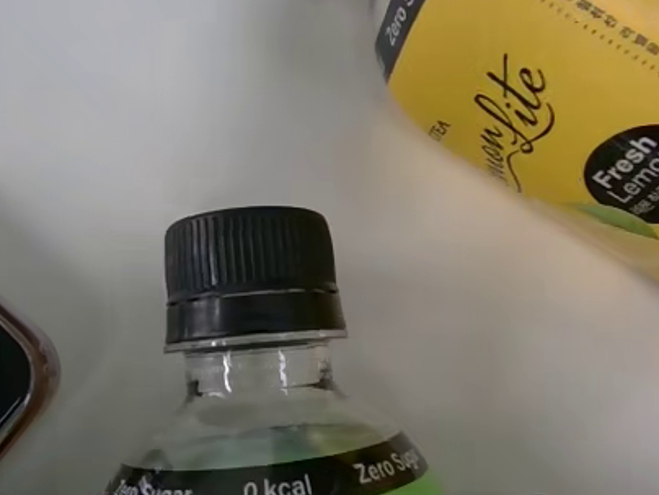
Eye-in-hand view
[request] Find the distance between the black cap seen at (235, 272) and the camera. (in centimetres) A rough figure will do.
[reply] 10 centimetres
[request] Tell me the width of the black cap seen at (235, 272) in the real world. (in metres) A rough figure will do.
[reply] 0.03 metres
